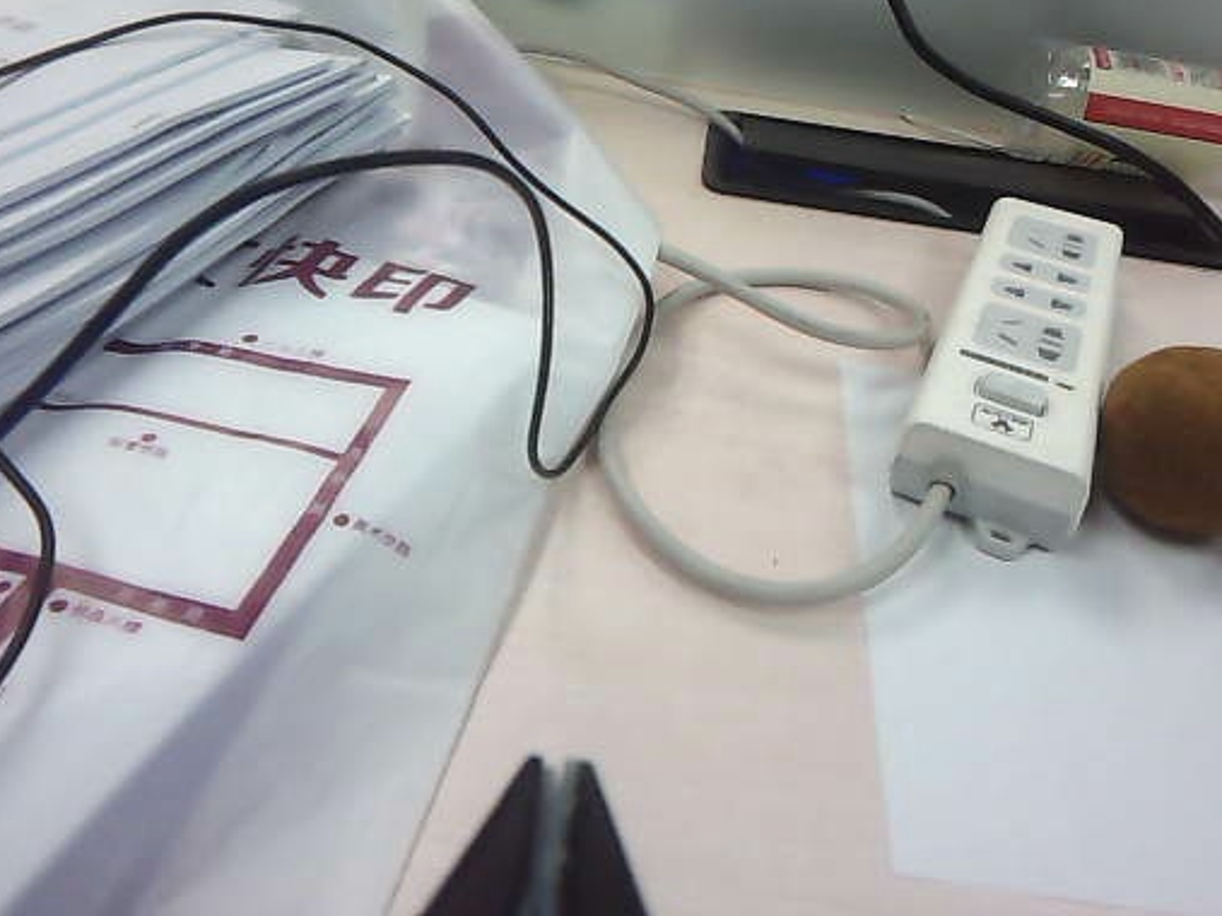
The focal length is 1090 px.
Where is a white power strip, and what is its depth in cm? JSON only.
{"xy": [1006, 415], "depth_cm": 34.3}
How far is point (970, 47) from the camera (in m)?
0.64
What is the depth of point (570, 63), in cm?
66.2
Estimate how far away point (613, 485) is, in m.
0.34
